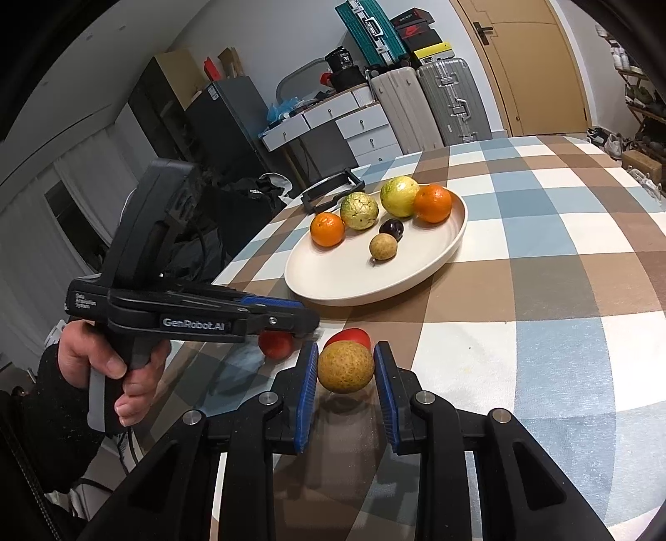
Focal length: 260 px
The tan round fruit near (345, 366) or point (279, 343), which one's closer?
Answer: the tan round fruit near (345, 366)
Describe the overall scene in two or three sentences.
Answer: A black gripper in the foreground holds a round tan fruit above a table with a checked brown, blue and white covering, while a person's hand holds another black gripper device at the left. A pale plate with several round fruits sits on the table. Behind it are suitcases, a white desk with drawers, a door and a shoe rack.
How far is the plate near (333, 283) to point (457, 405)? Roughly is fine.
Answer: 17 cm
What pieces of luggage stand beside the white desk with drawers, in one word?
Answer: Suitcases
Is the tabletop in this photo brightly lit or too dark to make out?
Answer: Brightly lit
